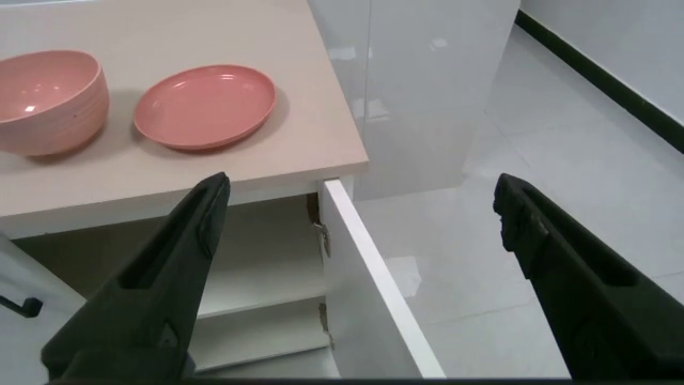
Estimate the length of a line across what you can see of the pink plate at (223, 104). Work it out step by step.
True span: about 16.6 cm
Opposite edges: (133, 118), (275, 97)
Span in pixels = sqrt((275 - 133)^2 + (118 - 97)^2) = 144 px
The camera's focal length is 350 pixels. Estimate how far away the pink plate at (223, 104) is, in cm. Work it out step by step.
Depth = focal length * true span / span in pixels = 350 * 16.6 / 144 = 40.3 cm
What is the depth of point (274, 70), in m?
0.500
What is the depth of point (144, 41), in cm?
58.2
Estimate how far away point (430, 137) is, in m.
1.227
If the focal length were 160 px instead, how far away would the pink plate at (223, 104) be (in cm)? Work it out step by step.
Depth = focal length * true span / span in pixels = 160 * 16.6 / 144 = 18.4 cm
